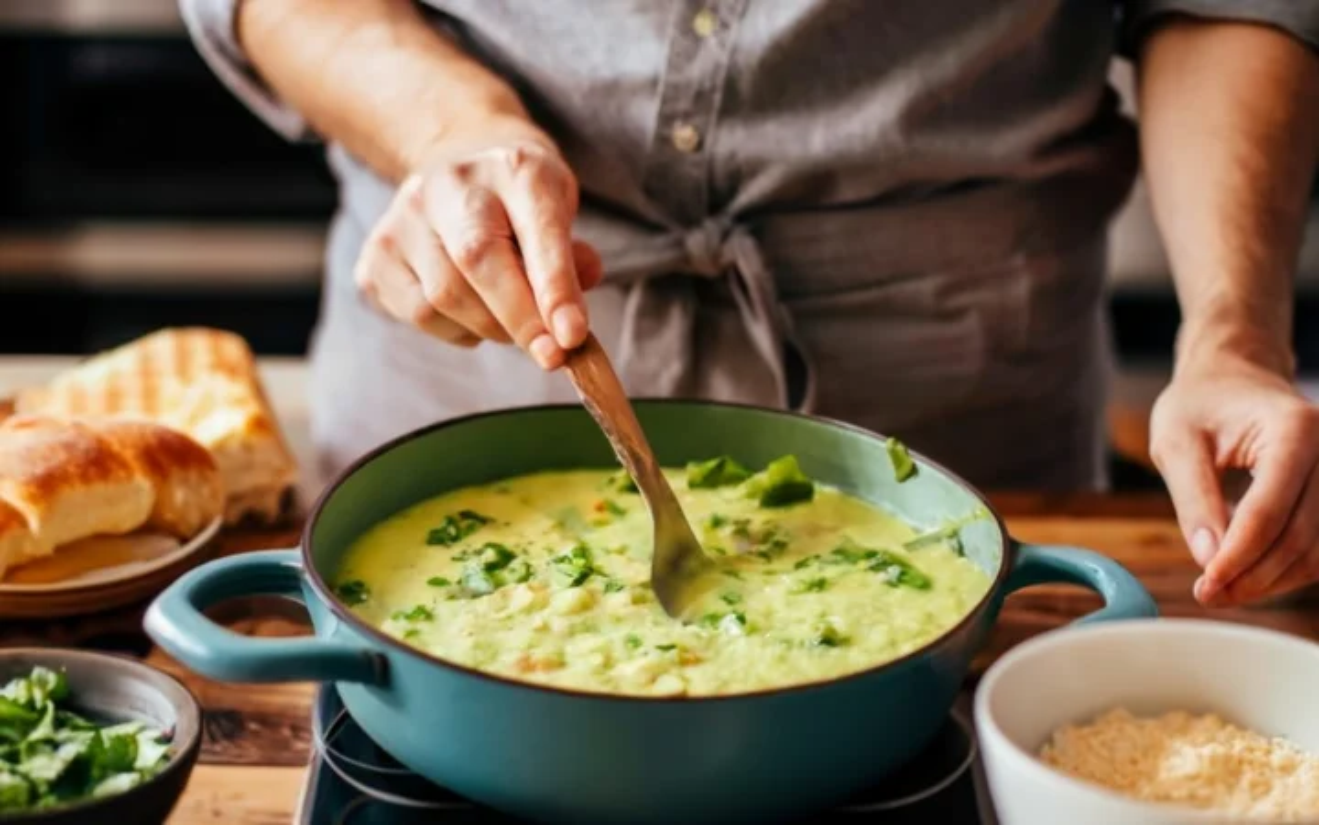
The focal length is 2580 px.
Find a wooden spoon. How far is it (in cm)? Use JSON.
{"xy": [645, 473], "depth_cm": 105.7}
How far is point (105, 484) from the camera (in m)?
1.14
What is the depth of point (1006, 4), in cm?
128.7
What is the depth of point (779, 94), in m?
1.28
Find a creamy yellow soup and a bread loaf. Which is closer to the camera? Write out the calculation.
Creamy yellow soup: pixel (605, 609), depth ≈ 100.9 cm
Bread loaf: pixel (191, 406), depth ≈ 130.6 cm
Depths: 100.9 < 130.6
Answer: creamy yellow soup
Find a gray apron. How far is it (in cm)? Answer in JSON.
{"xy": [790, 332], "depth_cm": 131.5}
